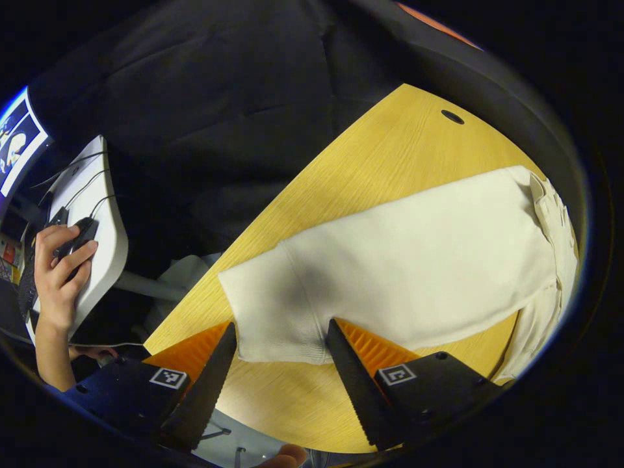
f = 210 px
the surface at (x=268, y=355) z-depth - 0.130 m
closer to viewer the surface at (x=299, y=198) vs the surface at (x=318, y=288) - The surface at (x=318, y=288)
the surface at (x=403, y=355) camera range - 0.087 m
